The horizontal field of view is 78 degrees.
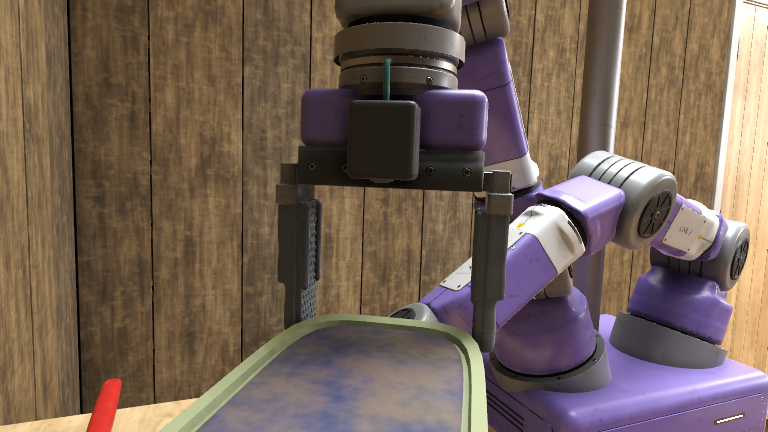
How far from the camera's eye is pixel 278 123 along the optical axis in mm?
1354

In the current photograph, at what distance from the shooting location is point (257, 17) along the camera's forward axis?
4.269ft

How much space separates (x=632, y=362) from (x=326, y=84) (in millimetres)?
1063

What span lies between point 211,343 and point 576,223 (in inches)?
45.86

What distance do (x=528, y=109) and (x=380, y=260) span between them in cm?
75.3

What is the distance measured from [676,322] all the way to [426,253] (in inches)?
36.51

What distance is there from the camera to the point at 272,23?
51.88 inches

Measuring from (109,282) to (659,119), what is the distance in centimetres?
203.1

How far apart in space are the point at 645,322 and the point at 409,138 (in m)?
0.664

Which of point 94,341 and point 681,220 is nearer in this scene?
point 681,220

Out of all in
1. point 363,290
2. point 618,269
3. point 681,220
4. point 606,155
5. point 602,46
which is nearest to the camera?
point 606,155

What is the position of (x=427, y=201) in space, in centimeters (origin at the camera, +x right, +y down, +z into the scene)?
(14.3, -4.8, 156.1)

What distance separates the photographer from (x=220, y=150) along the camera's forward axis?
130.2 cm

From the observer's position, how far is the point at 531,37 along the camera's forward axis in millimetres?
1645

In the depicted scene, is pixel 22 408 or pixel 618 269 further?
pixel 618 269

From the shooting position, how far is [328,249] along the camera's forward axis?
4.761ft

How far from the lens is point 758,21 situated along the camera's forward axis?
2.088m

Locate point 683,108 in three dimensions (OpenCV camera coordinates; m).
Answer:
(1.238, -0.444, 1.962)

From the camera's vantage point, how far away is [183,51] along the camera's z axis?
48.86 inches

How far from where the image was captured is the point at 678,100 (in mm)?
1948

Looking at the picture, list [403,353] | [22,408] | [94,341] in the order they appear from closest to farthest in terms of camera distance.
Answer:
1. [403,353]
2. [22,408]
3. [94,341]

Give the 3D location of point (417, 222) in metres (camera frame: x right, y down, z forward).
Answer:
(0.110, 0.021, 1.557)
